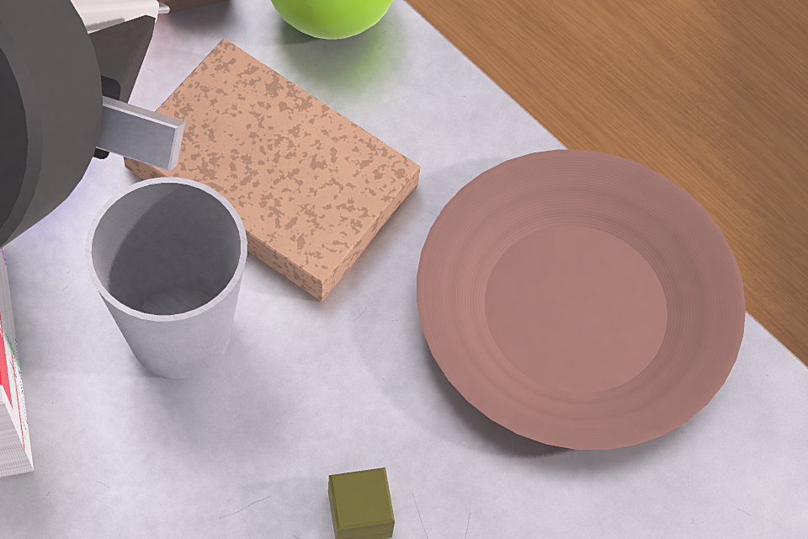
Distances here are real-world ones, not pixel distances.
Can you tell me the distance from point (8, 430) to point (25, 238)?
0.145 metres

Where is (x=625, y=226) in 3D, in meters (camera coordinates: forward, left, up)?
(0.907, -0.120, 0.023)

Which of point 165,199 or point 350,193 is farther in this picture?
point 350,193

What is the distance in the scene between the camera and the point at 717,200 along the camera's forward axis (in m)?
2.013

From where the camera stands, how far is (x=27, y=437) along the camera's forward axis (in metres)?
0.831

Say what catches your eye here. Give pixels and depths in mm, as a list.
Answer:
- cube (361,504): 808 mm
- box (284,167): 893 mm

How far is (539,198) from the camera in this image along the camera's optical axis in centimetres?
90.7

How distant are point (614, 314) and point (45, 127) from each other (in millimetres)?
545

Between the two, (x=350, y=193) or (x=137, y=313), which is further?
(x=350, y=193)

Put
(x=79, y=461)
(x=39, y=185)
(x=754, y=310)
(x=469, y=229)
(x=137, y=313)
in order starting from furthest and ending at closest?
(x=754, y=310) > (x=469, y=229) > (x=79, y=461) > (x=137, y=313) > (x=39, y=185)

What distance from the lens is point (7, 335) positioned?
823mm

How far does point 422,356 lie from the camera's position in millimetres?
875

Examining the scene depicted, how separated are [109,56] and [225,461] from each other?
0.431m

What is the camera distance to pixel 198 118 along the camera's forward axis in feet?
2.962

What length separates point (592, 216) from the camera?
2.983 ft

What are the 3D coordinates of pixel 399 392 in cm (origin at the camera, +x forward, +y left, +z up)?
(86.5, 0.2, -6.4)

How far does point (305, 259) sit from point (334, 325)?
0.039 metres

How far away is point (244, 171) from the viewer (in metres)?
0.890
